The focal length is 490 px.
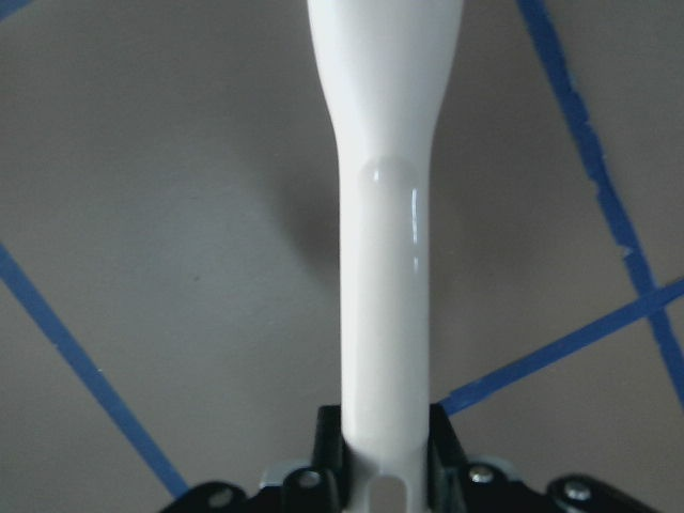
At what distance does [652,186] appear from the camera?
205mm

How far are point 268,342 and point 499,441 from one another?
0.117 m

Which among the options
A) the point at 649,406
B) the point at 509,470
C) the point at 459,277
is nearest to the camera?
the point at 509,470

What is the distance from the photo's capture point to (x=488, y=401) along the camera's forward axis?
0.736 feet

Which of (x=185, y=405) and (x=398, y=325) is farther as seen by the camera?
(x=185, y=405)

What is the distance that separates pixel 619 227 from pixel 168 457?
22.2 cm

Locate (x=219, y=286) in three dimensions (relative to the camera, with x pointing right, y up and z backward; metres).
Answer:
(-0.053, -0.014, -0.204)

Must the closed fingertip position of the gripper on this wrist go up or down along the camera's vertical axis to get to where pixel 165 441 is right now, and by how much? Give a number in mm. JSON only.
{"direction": "down", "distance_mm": 24}

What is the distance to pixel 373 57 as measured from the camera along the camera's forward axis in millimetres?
119

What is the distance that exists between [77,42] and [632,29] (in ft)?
0.678

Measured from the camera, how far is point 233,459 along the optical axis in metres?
0.224

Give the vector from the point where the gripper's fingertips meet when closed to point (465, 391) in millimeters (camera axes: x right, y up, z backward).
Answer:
(42, -3, -63)

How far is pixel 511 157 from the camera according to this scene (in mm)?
198

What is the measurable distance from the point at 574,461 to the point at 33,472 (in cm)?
24.9

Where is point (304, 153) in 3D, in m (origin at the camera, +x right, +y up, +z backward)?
(-0.017, 0.039, -0.192)

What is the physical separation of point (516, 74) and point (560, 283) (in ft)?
0.292

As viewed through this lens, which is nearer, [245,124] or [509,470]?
[509,470]

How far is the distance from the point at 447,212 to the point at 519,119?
1.80 inches

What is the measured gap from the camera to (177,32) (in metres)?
0.179

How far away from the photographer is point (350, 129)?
12.5cm

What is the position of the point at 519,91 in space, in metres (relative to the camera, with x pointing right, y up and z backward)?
(0.067, 0.063, -0.192)

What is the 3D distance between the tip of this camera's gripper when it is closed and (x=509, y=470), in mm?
51

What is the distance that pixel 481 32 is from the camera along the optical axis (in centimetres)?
18.6

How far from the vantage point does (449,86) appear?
0.624 feet

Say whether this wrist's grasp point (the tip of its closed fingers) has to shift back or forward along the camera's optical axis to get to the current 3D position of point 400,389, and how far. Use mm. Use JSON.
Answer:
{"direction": "back", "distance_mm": 36}

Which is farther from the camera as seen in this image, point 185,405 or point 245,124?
point 185,405

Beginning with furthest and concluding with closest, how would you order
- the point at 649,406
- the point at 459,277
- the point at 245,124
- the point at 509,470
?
1. the point at 649,406
2. the point at 459,277
3. the point at 245,124
4. the point at 509,470
